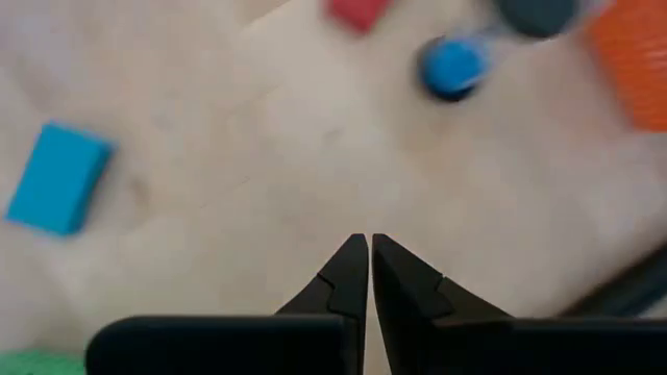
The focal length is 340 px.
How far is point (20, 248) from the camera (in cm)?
21.1
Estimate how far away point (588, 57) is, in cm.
24.3
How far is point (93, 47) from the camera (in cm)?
21.6
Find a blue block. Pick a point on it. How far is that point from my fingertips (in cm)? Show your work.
Where the fingertips would meet: at (368, 246), depth ≈ 10.9 cm
Blue block: at (57, 193), depth ≈ 19.7 cm
Forward = object depth - fingertip depth = 19.7 - 10.9 = 8.8 cm
Right of the fingertips ≈ -17.4 cm
Down from the fingertips ≈ -1.6 cm
Total distance = √(forward² + right² + down²) = √(8.8² + (-17.4)² + (-1.6)²) = 19.6 cm
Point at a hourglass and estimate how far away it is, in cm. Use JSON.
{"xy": [449, 66], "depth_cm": 21.4}
